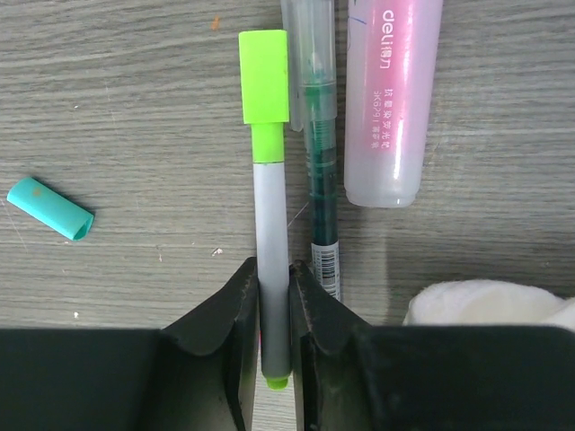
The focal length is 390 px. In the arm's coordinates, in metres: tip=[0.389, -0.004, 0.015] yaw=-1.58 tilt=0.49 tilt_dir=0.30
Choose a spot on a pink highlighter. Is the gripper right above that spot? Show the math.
Pink highlighter: at (394, 26)
Going straight down, the gripper lands at: (274, 262)
Error right in the image ≈ 0.035 m
Error up in the image ≈ 0.082 m
Image right, in the arm's axes = (cos(yaw), sin(yaw)) = (cos(-1.58), sin(-1.58)) = (-0.009, -1.000)
Image up, in the arm's axes = (-sin(yaw), cos(yaw)) = (1.000, -0.009)
Move = error right * image right + error up * image up = 0.035 * (-0.009, -1.000) + 0.082 * (1.000, -0.009) = (0.082, -0.036) m
Goal = tip + move = (0.389, -0.004) + (0.082, -0.036) = (0.471, -0.040) m
Length of the move = sqrt(0.082^2 + (-0.036)^2) = 0.090 m
Lined up (within 0.02 m)? 0.090 >= 0.02, so no
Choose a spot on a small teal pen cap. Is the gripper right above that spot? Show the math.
Small teal pen cap: at (50, 208)
Going straight down, the gripper lands at: (274, 262)
Error right in the image ≈ -0.086 m
Error up in the image ≈ 0.021 m
Image right, in the arm's axes = (cos(yaw), sin(yaw)) = (cos(-1.58), sin(-1.58)) = (-0.009, -1.000)
Image up, in the arm's axes = (-sin(yaw), cos(yaw)) = (1.000, -0.009)
Move = error right * image right + error up * image up = -0.086 * (-0.009, -1.000) + 0.021 * (1.000, -0.009) = (0.022, 0.086) m
Goal = tip + move = (0.389, -0.004) + (0.022, 0.086) = (0.411, 0.082) m
Length of the move = sqrt(0.022^2 + 0.086^2) = 0.089 m
Lined up (within 0.02 m)? 0.089 >= 0.02, so no
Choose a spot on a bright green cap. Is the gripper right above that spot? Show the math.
Bright green cap: at (264, 42)
Going straight down, the gripper lands at: (274, 262)
Error right in the image ≈ 0.003 m
Error up in the image ≈ 0.079 m
Image right, in the arm's axes = (cos(yaw), sin(yaw)) = (cos(-1.58), sin(-1.58)) = (-0.009, -1.000)
Image up, in the arm's axes = (-sin(yaw), cos(yaw)) = (1.000, -0.009)
Move = error right * image right + error up * image up = 0.003 * (-0.009, -1.000) + 0.079 * (1.000, -0.009) = (0.079, -0.004) m
Goal = tip + move = (0.389, -0.004) + (0.079, -0.004) = (0.468, -0.008) m
Length of the move = sqrt(0.079^2 + (-0.004)^2) = 0.079 m
Lined up (within 0.02 m)? 0.079 >= 0.02, so no
